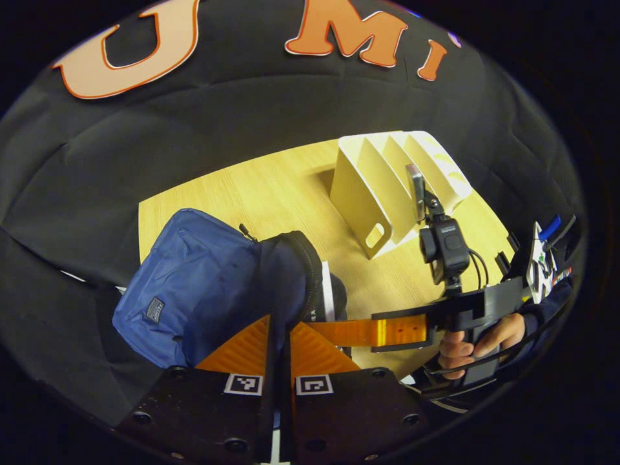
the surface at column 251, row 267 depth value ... 353 millimeters.
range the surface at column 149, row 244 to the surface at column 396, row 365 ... 730 millimeters.
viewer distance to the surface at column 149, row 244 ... 440 millimeters.
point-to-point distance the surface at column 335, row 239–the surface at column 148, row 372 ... 700 millimeters.
